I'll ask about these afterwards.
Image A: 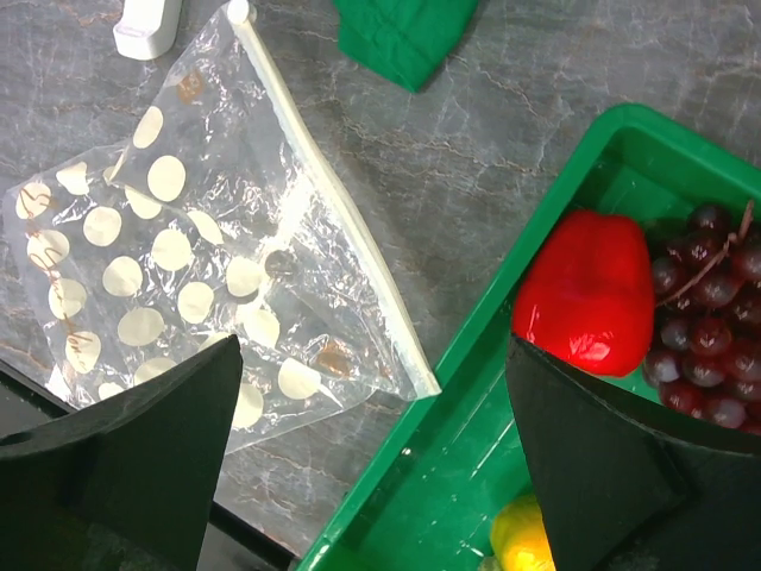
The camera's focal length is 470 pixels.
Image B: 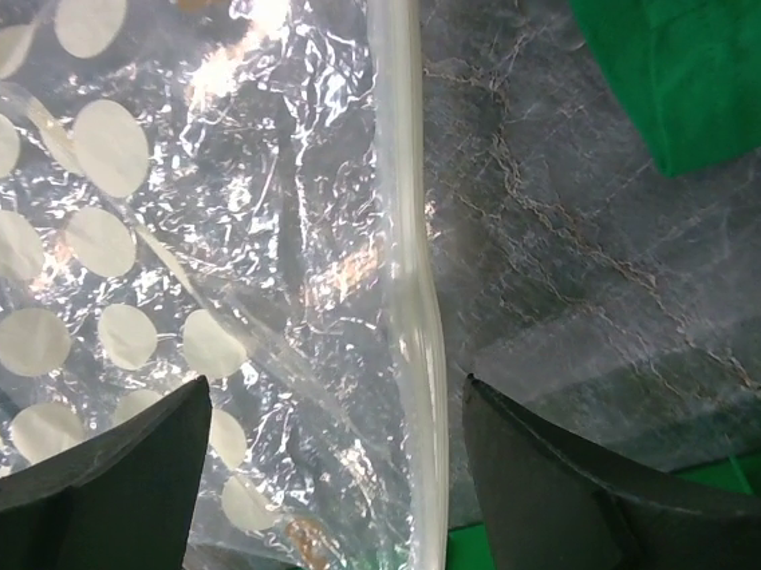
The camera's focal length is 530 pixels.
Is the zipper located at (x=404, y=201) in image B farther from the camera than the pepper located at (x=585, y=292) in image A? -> no
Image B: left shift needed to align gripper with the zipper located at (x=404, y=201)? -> no
